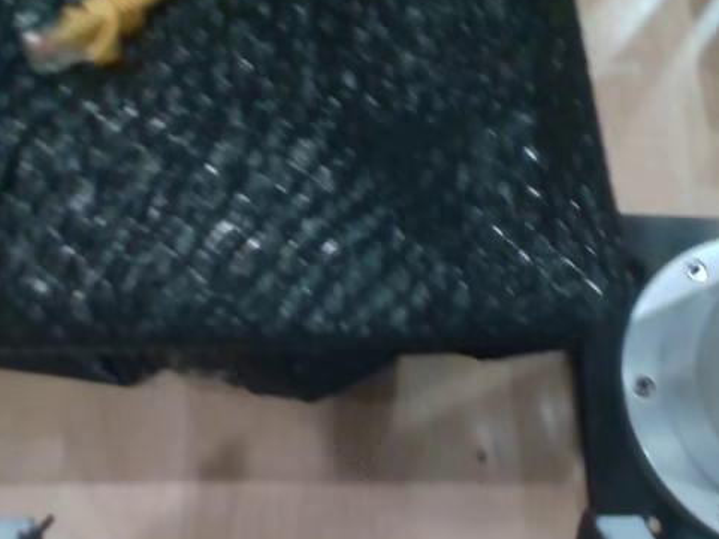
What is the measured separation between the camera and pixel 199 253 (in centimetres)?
25.8

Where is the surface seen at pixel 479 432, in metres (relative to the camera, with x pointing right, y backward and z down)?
(0.046, -0.351, 0.063)

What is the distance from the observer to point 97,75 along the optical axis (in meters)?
0.268

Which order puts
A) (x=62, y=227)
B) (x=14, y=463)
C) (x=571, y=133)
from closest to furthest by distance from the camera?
(x=62, y=227) → (x=571, y=133) → (x=14, y=463)

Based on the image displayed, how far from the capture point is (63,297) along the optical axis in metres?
0.250

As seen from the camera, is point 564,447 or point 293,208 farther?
point 564,447

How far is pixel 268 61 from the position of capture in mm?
277

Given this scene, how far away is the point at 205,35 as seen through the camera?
10.92 inches

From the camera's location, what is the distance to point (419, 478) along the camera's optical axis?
1.123ft

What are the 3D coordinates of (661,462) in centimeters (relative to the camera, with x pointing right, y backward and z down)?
(11.0, -33.6, 7.0)

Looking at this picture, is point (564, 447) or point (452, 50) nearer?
point (452, 50)

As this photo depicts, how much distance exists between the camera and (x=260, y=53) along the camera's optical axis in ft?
0.911

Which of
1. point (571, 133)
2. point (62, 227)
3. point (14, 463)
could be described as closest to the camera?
point (62, 227)

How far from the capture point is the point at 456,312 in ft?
0.867

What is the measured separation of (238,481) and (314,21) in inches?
6.49

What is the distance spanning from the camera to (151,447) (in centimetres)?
33.2

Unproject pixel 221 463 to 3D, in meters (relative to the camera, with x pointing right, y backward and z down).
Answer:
(-0.051, -0.334, 0.072)

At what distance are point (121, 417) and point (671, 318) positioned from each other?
0.212 metres

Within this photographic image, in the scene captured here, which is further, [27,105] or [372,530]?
[372,530]

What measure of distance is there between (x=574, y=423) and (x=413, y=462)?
0.066m

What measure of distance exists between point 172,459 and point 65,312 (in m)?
0.100

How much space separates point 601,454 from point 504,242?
122 mm

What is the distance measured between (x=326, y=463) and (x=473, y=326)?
0.103 metres
